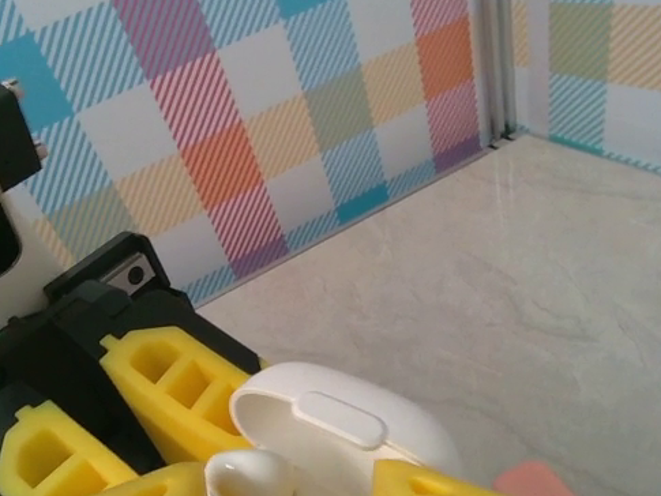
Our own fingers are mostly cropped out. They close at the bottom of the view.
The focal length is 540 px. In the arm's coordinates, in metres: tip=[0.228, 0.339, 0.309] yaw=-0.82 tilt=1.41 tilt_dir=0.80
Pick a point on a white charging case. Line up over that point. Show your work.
White charging case: at (323, 419)
Spot straight below the gripper: (288, 489)
Gap right in the image ≈ 0.009 m
Gap up in the image ≈ 0.005 m
Image right, in the arm's axes = (cos(yaw), sin(yaw)) = (cos(-0.82), sin(-0.82)) = (0.682, -0.731)
Image up, in the arm's axes = (-sin(yaw), cos(yaw)) = (0.731, 0.682)
Move = gap right × image right + gap up × image up = 0.009 × (0.682, -0.731) + 0.005 × (0.731, 0.682) = (0.010, -0.003) m
Target = tip + move = (0.228, 0.339) + (0.010, -0.003) = (0.238, 0.336) m
Length of the move = √(0.010² + (-0.003)²) = 0.010 m
Lined up already (within 0.02 m)? 0.010 < 0.02, so yes
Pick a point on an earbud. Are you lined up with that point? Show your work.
Earbud: at (251, 483)
Spot straight below the gripper: (288, 489)
Gap right in the image ≈ -0.004 m
Gap up in the image ≈ -0.003 m
Image right, in the arm's axes = (cos(yaw), sin(yaw)) = (cos(-0.82), sin(-0.82)) = (0.682, -0.731)
Image up, in the arm's axes = (-sin(yaw), cos(yaw)) = (0.731, 0.682)
Move = gap right × image right + gap up × image up = -0.004 × (0.682, -0.731) + (-0.003) × (0.731, 0.682) = (-0.005, 0.001) m
Target = tip + move = (0.228, 0.339) + (-0.005, 0.001) = (0.223, 0.340) m
Length of the move = √((-0.005)² + 0.001²) = 0.005 m
Lined up (within 0.02 m)? 0.005 < 0.02, so yes
